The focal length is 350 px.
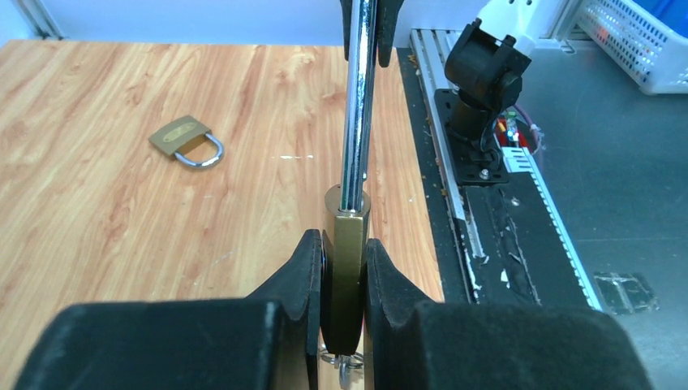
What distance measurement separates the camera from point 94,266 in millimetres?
367

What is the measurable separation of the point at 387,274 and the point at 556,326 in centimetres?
6.5

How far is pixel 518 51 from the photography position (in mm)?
375

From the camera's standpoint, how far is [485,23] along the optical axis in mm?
391

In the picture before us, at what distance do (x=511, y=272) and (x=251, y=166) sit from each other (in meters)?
0.339

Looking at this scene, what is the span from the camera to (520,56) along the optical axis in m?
0.379

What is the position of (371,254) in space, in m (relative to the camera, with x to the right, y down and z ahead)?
(0.007, 0.018, 0.113)

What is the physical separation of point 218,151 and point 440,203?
0.299 m

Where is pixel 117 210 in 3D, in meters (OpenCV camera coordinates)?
(-0.276, 0.014, 0.411)

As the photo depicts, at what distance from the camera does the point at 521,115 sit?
0.543 metres

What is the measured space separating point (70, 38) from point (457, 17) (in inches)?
30.75

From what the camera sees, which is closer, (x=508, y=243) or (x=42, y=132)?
(x=508, y=243)

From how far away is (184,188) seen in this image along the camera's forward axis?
435mm

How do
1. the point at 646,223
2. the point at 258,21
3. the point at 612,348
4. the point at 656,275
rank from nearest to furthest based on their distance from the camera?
the point at 612,348
the point at 656,275
the point at 646,223
the point at 258,21

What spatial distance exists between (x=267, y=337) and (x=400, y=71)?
0.628 m

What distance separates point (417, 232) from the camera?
0.407m

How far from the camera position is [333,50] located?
0.645 m

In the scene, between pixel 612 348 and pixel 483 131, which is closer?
pixel 612 348

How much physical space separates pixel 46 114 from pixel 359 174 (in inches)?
24.01

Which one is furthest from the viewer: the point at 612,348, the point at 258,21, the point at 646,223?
the point at 258,21

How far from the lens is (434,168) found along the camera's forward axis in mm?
482

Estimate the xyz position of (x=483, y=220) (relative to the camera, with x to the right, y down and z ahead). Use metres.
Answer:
(0.161, 0.026, 0.421)

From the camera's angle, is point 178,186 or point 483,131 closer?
point 178,186
